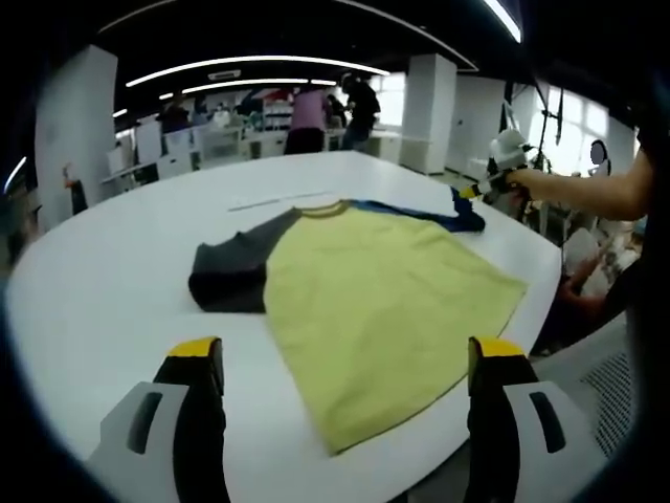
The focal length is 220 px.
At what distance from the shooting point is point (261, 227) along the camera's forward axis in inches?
16.24

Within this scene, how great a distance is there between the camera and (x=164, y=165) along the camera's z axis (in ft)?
5.104

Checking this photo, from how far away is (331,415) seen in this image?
149mm

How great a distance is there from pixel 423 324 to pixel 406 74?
19.126 ft

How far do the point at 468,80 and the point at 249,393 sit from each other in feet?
18.952

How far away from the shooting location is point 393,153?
9.846 ft

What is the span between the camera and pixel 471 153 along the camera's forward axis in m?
3.998

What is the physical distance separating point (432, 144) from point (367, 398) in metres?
4.550

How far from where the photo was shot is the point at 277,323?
23.2cm

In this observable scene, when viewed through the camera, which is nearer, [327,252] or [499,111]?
[327,252]

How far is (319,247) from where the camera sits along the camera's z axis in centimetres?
36.1

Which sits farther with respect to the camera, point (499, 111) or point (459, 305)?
point (499, 111)

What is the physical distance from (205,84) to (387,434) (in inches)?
265.37

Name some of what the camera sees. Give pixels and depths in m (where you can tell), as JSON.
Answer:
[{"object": "blue sleeve", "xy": [464, 221], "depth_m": 0.466}, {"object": "white round table", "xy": [115, 262]}, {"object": "dark grey sleeve", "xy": [232, 275], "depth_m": 0.259}, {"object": "chair", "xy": [618, 388]}]

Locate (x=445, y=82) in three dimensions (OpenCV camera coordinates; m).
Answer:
(2.024, -3.300, 3.201)

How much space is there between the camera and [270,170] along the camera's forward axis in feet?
2.615

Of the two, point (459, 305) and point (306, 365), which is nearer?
point (306, 365)

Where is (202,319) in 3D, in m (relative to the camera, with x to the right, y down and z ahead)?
(-0.175, 0.089, 0.223)
